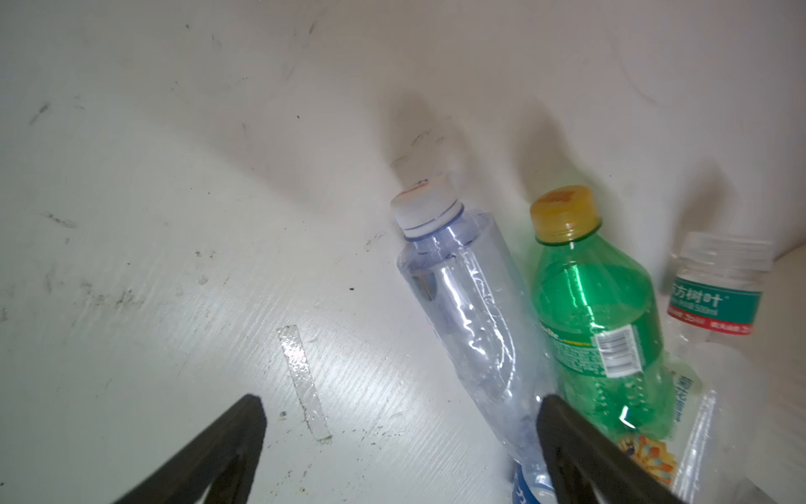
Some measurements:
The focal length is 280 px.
<question>If the wrist camera were rolled a half turn about its viewing axis before the shot, which side of the green bottle at x=592, y=289 would the white cap at x=426, y=205 appear on, left or right?</question>
<answer>Right</answer>
<question>Which horizontal direction in the image must a gripper holding the white cap at x=426, y=205 go to deliver it to the yellow cap at x=563, y=212, left or right?</question>
<answer>Right</answer>
